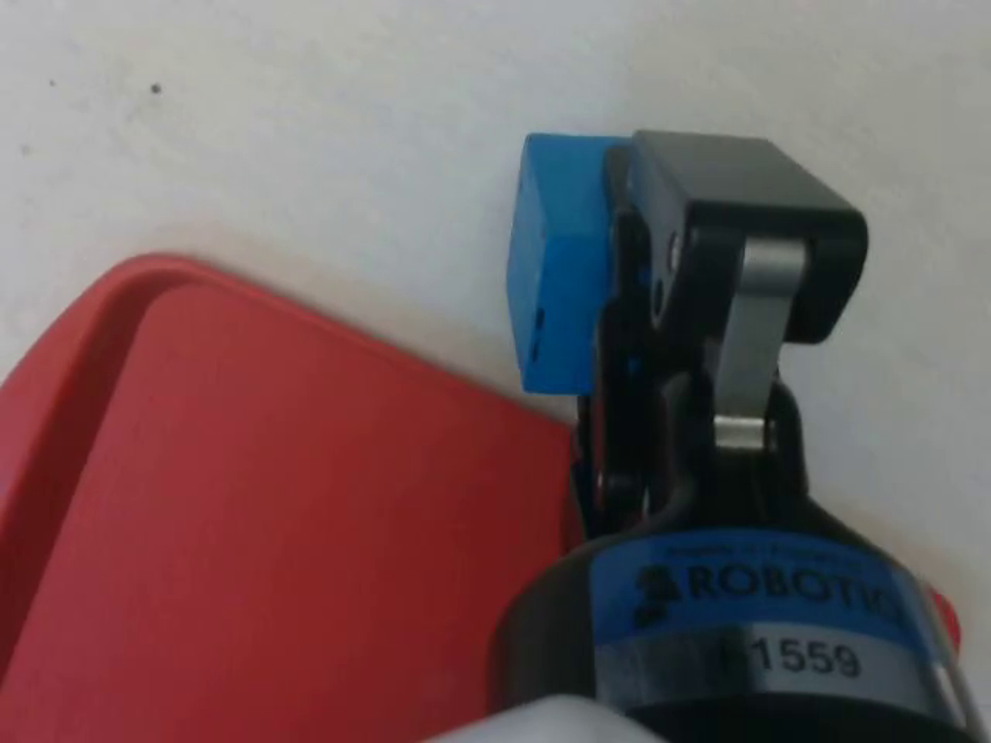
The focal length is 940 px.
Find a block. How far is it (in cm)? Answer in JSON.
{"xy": [556, 284], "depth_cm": 23.7}
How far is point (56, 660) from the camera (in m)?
0.380
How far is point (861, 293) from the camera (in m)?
0.325
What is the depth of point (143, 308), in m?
0.315
